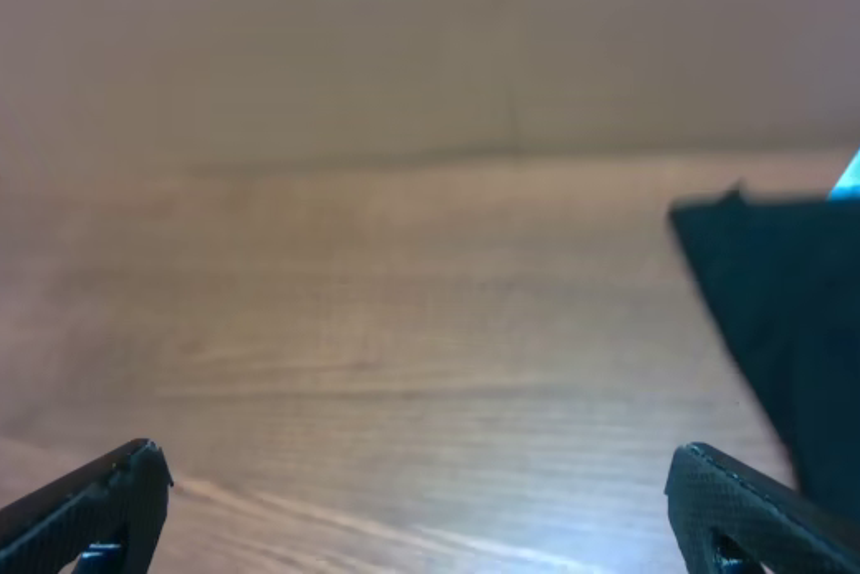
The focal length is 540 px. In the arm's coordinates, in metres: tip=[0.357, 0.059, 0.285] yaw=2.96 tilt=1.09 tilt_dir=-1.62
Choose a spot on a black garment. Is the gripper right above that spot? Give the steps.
Black garment: pixel (802, 265)
Spot straight below the gripper: below the image
Gap right in the image ≈ 0.227 m
Gap up in the image ≈ 0.221 m
Image right, in the arm's axes = (cos(yaw), sin(yaw)) = (cos(2.96), sin(2.96)) = (-0.984, 0.181)
Image up, in the arm's axes = (-sin(yaw), cos(yaw)) = (-0.181, -0.984)
Move = gap right · image right + gap up · image up = 0.227 · (-0.984, 0.181) + 0.221 · (-0.181, -0.984) = (-0.263, -0.176) m
New position = tip + move = (0.357, 0.059) + (-0.263, -0.176) = (0.094, -0.117) m
Length of the move = √((-0.263)² + (-0.176)²) = 0.316 m
Lined up (within 0.02 m)? 0.316 ≥ 0.02, so no
